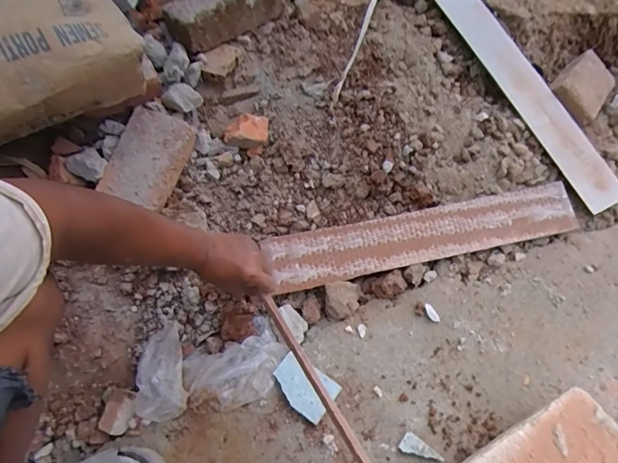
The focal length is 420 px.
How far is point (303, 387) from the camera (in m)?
0.633
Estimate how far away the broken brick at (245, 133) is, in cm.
75.8
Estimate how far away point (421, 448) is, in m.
0.590
